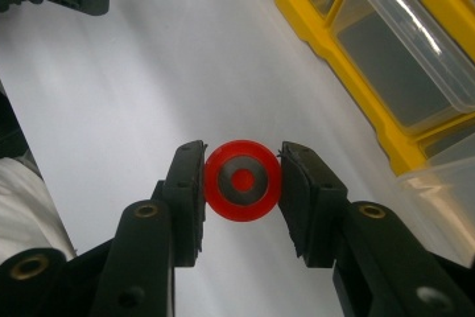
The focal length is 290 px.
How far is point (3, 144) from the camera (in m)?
0.451
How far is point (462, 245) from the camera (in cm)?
21.2
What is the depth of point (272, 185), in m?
0.086
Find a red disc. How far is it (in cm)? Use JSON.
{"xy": [235, 211], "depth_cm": 8.7}
